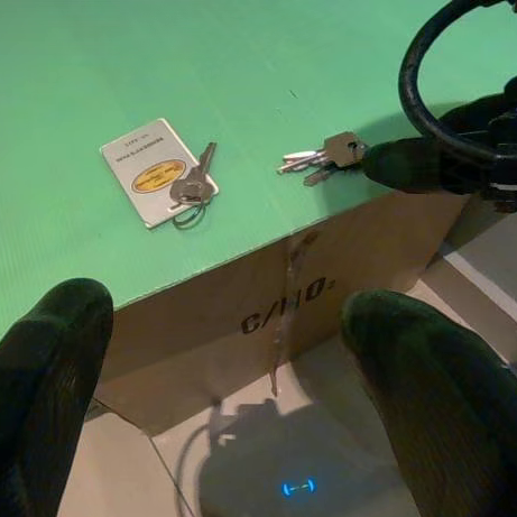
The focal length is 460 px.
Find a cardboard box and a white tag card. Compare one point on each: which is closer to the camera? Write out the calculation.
Cardboard box: pixel (282, 303), depth ≈ 43.5 cm
White tag card: pixel (149, 172), depth ≈ 27.2 cm
Comparison: 27.2 < 43.5
Closer: white tag card
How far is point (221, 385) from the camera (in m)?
0.637
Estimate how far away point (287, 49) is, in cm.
30.8
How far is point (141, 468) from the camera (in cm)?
67.9
